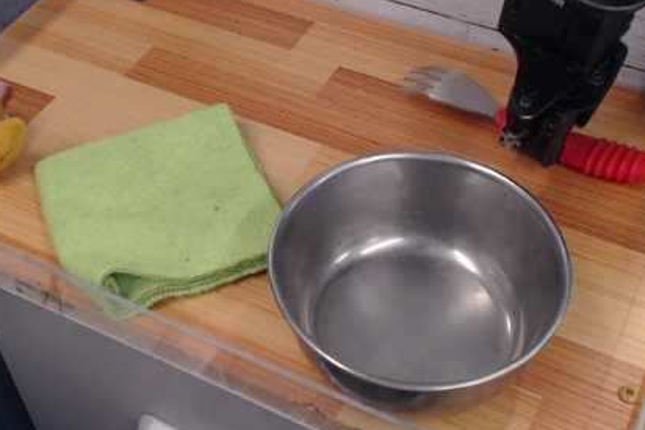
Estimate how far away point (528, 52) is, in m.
0.423
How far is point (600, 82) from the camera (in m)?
0.460
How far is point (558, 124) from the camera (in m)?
0.424
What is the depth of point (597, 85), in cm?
46.3
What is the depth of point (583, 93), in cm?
47.3
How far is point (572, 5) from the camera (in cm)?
39.6
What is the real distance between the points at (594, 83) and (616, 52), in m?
0.022
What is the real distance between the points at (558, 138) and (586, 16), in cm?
6.2
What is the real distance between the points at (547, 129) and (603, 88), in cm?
5.1
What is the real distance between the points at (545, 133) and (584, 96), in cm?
5.3
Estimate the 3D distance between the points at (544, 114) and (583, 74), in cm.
2.5
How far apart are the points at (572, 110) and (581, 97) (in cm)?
5.5
